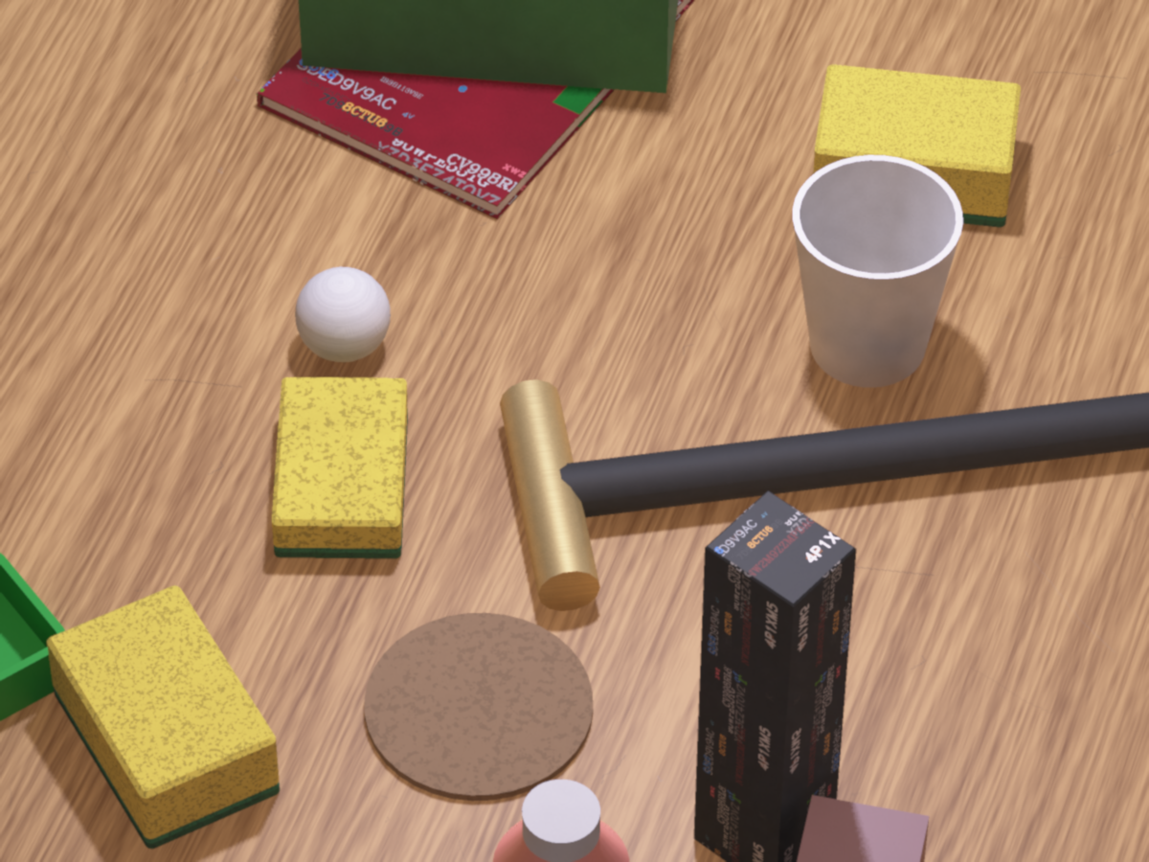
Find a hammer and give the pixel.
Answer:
(769, 465)

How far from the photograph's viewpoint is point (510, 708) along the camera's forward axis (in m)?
1.893

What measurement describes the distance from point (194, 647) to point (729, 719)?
0.788ft

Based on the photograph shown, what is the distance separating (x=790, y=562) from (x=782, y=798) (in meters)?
0.125

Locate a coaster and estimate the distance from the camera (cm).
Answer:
[479, 706], 189.3 cm

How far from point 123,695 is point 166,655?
27 mm

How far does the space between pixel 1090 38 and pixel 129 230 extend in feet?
1.547

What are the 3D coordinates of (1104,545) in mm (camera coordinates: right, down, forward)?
(231, 50, 1956)

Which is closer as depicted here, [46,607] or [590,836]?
[590,836]

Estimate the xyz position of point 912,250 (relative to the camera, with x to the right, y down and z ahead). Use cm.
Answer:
(15.2, -8.1, 201.6)

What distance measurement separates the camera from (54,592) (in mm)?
1938

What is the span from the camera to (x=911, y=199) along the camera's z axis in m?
2.000

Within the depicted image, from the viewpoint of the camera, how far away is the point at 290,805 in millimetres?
1865

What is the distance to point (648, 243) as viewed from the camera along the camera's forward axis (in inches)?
81.63

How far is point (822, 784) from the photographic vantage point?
181.0 centimetres

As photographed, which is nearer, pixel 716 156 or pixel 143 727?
pixel 143 727

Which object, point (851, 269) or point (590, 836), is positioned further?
point (851, 269)

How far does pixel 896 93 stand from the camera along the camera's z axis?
2.083 metres

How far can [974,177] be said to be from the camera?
6.748 feet
